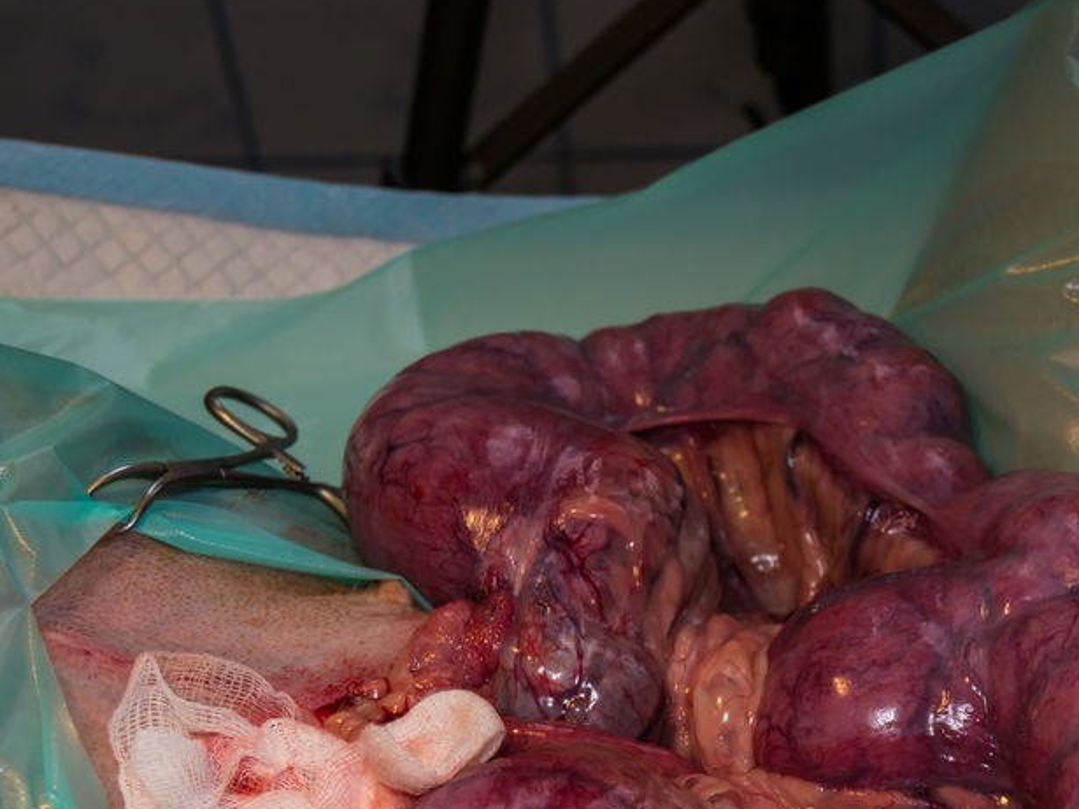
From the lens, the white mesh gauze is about 601 millimeters away.
